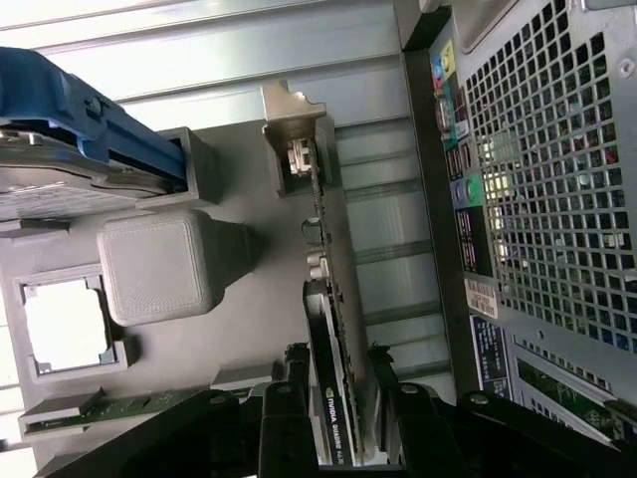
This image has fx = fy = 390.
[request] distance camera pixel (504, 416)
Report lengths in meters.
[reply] 0.09 meters
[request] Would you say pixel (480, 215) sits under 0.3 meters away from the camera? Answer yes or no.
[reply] yes
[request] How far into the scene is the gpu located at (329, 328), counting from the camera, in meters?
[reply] 0.17 meters
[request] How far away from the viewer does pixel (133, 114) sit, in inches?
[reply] 10 inches
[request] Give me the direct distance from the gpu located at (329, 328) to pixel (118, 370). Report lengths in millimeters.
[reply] 155 millimeters
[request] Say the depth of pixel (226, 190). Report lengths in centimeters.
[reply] 24 centimeters
